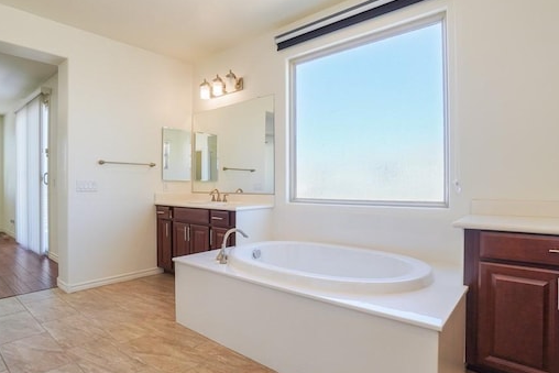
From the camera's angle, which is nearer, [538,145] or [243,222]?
[538,145]

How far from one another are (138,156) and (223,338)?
2.30 m

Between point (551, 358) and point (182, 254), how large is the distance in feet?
9.46

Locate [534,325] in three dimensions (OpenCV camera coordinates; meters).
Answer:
(1.21, 0.66, 1.64)

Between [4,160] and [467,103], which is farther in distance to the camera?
[4,160]

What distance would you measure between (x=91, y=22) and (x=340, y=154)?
8.58ft

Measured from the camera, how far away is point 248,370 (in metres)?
1.82

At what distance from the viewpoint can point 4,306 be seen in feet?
8.61

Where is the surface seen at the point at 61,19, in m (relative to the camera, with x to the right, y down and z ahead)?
(-2.00, -1.53, 2.80)

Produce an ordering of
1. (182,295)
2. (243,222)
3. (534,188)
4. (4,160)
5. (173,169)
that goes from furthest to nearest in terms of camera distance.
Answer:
(4,160) → (173,169) → (243,222) → (182,295) → (534,188)

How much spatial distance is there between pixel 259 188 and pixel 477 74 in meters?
2.08

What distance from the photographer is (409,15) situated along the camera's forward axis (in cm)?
238

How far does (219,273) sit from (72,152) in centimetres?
203

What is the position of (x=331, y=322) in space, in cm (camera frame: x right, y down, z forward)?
(25, 66, 161)

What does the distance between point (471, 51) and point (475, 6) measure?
0.29 meters

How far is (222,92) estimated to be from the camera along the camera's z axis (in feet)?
11.9

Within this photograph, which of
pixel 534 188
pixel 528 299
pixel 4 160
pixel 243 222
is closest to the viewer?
pixel 528 299

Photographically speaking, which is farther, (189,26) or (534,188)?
(189,26)

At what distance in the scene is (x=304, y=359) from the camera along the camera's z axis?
1.71 metres

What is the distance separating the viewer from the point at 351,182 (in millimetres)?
2853

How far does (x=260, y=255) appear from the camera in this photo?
254cm

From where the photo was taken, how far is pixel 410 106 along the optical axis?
2.50 meters

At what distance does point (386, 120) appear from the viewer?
2.64 meters
